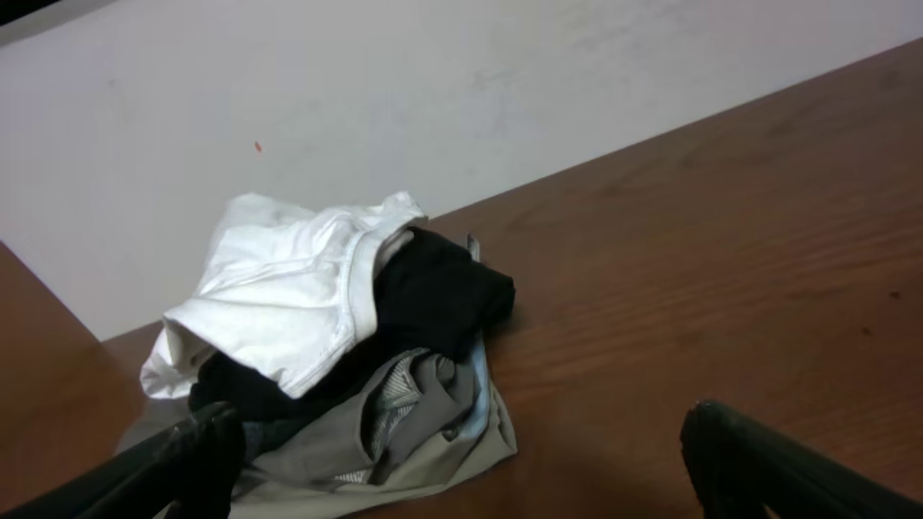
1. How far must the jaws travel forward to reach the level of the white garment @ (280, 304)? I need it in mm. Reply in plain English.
The forward offset of the white garment @ (280, 304) from the gripper's fingertips along the gripper's pointing direction is 172 millimeters.
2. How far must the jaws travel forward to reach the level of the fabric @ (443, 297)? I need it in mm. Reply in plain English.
The forward offset of the fabric @ (443, 297) from the gripper's fingertips along the gripper's pointing direction is 197 millimeters.
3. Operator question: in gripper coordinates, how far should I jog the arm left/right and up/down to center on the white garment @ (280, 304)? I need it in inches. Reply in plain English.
To line the gripper up with the white garment @ (280, 304) in its own frame, it should move 4 inches to the left and 3 inches down.
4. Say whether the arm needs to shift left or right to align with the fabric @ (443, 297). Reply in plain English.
The fabric @ (443, 297) lies to the gripper's left.
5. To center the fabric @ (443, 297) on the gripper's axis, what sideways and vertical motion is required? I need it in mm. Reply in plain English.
The sideways and vertical offset from the gripper's axis to the fabric @ (443, 297) is 14 millimeters to the left and 86 millimeters down.
